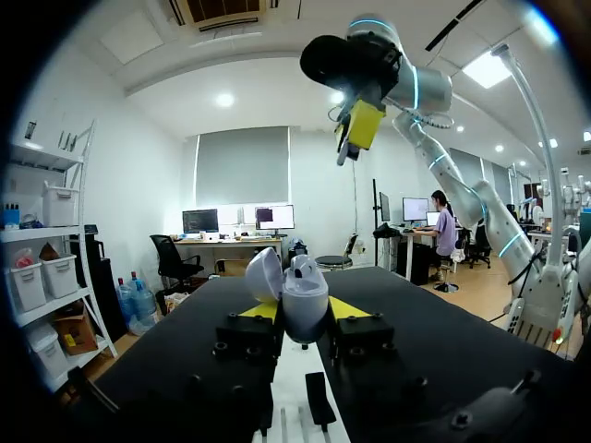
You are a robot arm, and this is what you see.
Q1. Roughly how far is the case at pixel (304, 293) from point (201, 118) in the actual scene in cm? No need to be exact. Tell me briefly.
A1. Between the case at pixel (304, 293) and point (201, 118), the distance is 299 centimeters.

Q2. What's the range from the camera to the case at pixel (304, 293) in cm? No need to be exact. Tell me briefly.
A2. From the lens, the case at pixel (304, 293) is about 9 centimeters away.

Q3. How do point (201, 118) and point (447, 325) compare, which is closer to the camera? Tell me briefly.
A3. Between point (201, 118) and point (447, 325), the one closer to the camera is point (447, 325).

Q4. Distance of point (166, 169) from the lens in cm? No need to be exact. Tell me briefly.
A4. The camera is separated from point (166, 169) by 226 centimeters.

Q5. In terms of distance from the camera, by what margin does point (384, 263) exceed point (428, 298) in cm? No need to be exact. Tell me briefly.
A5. From the viewpoint, point (384, 263) is farther than point (428, 298) by approximately 227 centimeters.

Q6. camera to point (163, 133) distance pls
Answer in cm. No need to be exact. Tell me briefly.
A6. The depth of point (163, 133) is 207 centimeters.

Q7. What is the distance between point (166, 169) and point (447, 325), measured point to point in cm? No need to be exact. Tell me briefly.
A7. Between point (166, 169) and point (447, 325), the distance is 322 centimeters.

